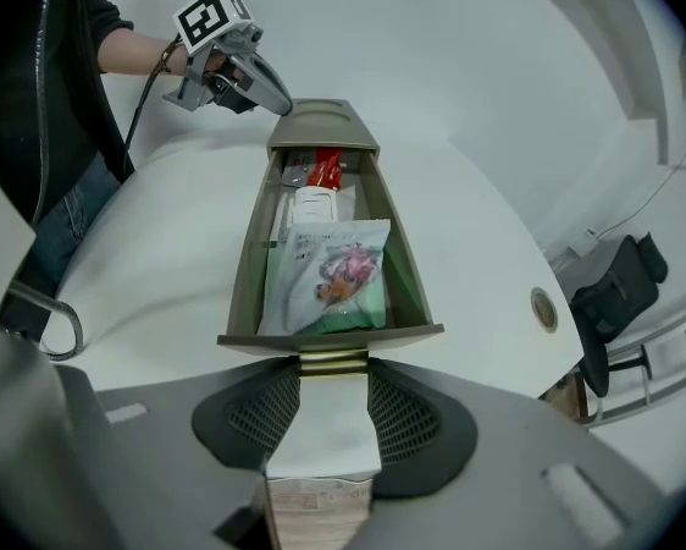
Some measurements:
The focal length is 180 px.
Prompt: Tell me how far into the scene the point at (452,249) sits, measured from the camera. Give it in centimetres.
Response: 20.5cm

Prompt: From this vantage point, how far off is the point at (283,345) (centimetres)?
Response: 8.4cm

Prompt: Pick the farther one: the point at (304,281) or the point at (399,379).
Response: The point at (304,281)

